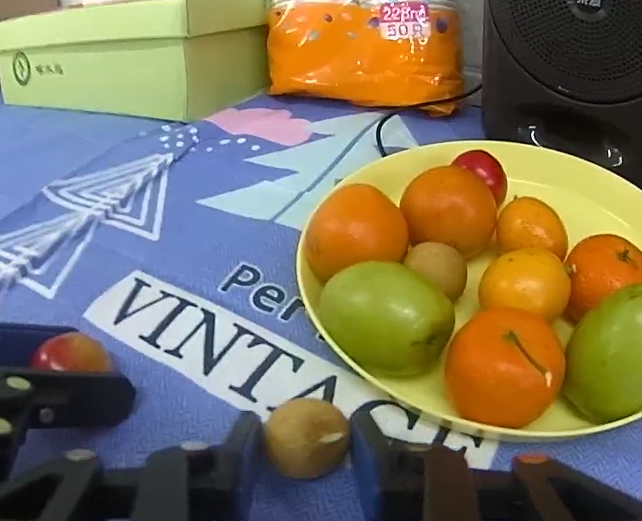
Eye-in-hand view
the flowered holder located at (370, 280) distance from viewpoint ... Not in the image
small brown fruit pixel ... (306, 438)
